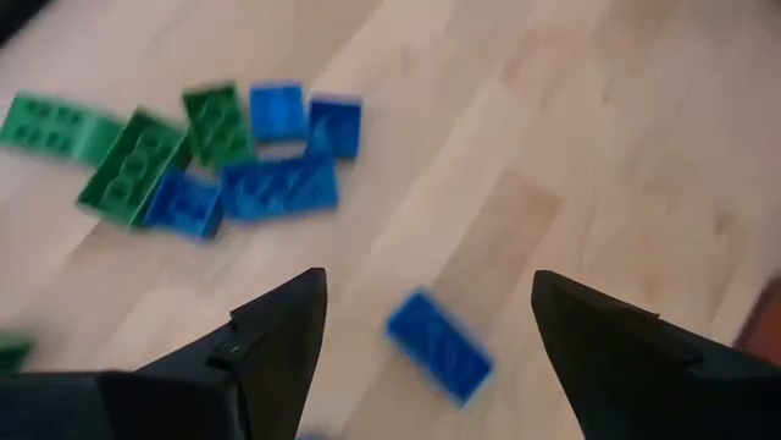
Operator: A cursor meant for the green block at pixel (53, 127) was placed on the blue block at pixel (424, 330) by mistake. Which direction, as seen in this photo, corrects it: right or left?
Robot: Left
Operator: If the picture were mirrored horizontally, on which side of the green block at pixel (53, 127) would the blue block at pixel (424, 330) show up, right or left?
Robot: Left
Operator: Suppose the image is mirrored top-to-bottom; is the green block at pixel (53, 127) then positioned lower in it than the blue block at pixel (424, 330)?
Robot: Yes
